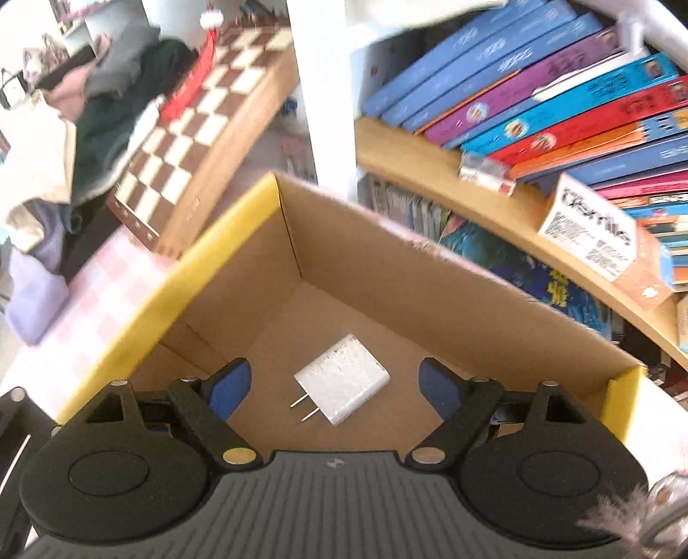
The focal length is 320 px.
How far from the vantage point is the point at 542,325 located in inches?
5.20

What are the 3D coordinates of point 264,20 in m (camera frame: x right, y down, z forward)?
(-0.082, -0.320, 0.281)

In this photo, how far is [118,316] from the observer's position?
0.921ft

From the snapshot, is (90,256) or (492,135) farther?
(90,256)

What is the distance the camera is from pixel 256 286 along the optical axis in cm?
22.3

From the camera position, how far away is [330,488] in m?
0.05

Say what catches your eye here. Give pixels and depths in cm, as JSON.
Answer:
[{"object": "bookshelf", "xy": [473, 206], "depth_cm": 25.9}, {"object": "white charger", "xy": [342, 380], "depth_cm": 20.6}, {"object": "chessboard", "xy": [207, 116], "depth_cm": 27.0}, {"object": "box", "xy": [181, 275], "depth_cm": 15.6}, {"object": "books", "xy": [538, 99], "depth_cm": 19.3}]

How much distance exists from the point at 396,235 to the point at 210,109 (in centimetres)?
24.4

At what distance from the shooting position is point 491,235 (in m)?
0.33

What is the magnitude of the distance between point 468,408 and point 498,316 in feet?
0.31

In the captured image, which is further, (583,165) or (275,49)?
(275,49)

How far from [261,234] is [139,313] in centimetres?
8.9

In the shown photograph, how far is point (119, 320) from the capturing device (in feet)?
0.91

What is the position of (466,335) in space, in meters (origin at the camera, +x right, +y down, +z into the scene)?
(0.081, 0.030, 0.182)

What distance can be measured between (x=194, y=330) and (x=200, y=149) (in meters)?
0.18

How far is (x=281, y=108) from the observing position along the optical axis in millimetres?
357

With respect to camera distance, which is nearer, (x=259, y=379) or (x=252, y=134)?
(x=259, y=379)

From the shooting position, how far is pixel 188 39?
0.41 meters
